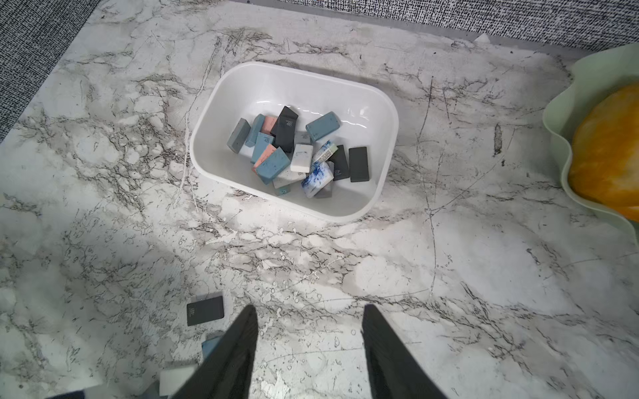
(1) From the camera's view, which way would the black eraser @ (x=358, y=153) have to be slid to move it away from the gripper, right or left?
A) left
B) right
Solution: B)
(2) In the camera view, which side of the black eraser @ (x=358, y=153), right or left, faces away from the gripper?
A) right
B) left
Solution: A)
